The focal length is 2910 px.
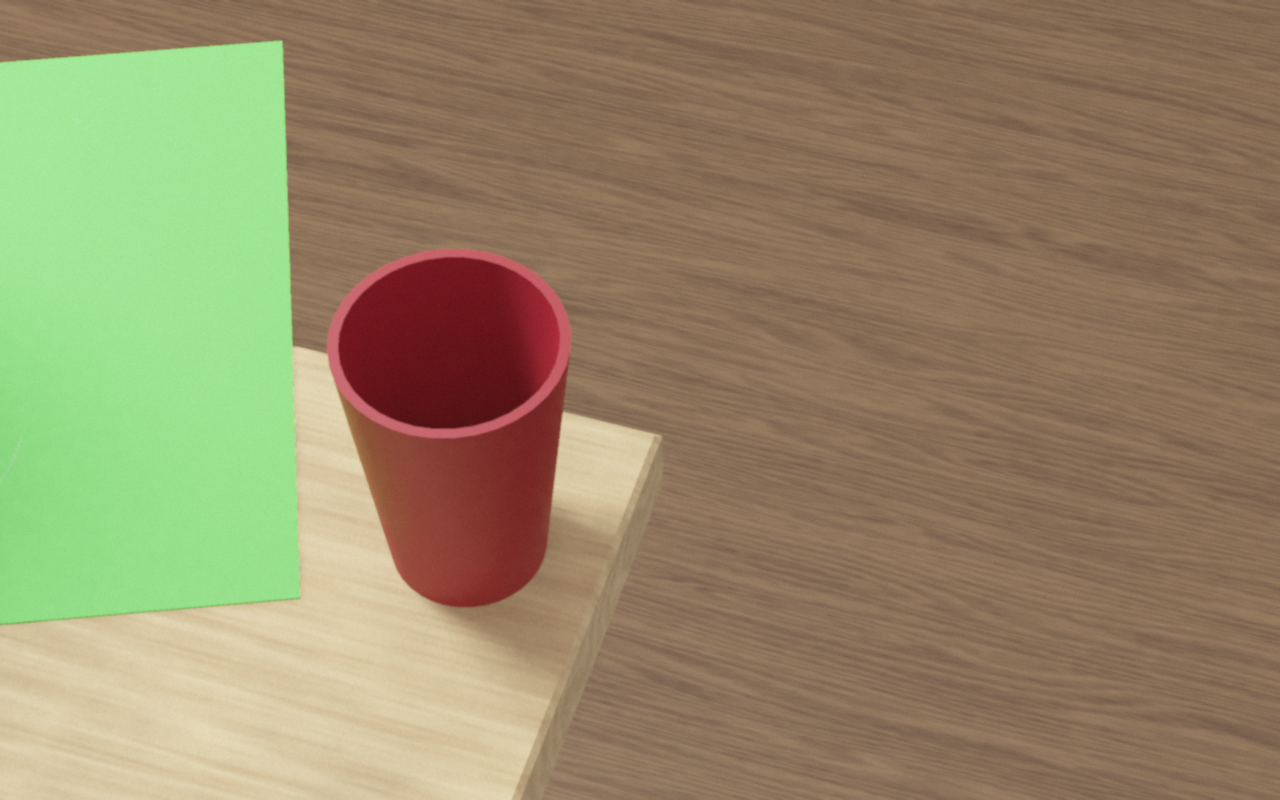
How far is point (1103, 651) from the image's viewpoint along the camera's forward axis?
5.253 feet

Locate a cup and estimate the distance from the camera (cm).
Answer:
[456,374], 85.0 cm

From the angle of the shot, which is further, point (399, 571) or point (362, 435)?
point (399, 571)

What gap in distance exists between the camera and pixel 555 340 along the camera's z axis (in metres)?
0.808

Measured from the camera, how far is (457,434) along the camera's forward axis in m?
0.778

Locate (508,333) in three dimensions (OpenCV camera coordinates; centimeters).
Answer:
(-3.8, -1.9, 83.2)

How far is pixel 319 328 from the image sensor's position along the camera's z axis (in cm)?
174.9

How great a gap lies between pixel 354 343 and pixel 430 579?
0.258ft

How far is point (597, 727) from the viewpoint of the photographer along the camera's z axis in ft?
5.166

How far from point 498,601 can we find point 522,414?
0.096 m

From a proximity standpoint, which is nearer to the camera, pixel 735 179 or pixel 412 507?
pixel 412 507

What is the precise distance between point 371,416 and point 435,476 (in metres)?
0.026

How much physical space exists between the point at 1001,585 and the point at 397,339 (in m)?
0.851

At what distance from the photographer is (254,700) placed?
0.839m

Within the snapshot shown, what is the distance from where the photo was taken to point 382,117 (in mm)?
1855

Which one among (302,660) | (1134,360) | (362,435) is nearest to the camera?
(362,435)

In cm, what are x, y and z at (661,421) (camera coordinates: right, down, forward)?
(1.3, 1.3, 170.2)

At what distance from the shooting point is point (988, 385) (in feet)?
5.631
